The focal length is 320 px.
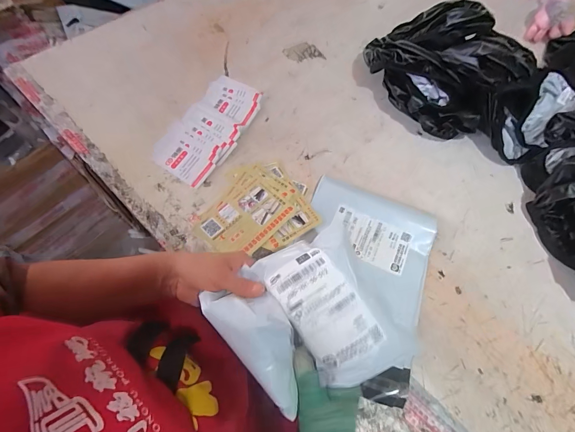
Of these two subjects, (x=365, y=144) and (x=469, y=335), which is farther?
(x=365, y=144)

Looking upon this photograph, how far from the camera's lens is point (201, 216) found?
1.695 feet

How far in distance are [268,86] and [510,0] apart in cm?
68.4

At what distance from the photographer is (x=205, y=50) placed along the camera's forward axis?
0.644m

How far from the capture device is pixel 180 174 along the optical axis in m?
0.547

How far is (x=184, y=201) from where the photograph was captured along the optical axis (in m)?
0.529

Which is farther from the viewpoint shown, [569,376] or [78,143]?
[78,143]

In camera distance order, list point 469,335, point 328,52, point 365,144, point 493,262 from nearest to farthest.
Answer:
point 469,335 → point 493,262 → point 365,144 → point 328,52

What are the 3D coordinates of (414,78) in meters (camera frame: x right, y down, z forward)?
(0.224, -0.243, 0.571)

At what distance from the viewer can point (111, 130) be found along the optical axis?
1.868 feet

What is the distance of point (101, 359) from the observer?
312mm

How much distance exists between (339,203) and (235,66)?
0.358m

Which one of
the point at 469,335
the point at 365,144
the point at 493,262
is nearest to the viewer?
the point at 469,335

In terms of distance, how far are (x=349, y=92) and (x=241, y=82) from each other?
214mm

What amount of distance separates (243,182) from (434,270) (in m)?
0.338

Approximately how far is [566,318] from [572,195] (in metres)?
0.189

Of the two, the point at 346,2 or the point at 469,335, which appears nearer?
the point at 469,335

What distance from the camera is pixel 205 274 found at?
388mm

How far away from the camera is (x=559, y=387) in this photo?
0.444 meters

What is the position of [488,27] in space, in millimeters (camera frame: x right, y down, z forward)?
(364, -340, 583)

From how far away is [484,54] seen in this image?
1.736 ft

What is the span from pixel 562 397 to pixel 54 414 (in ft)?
1.939

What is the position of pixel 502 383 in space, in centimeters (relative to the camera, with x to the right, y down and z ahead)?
(29.4, 22.9, 44.1)
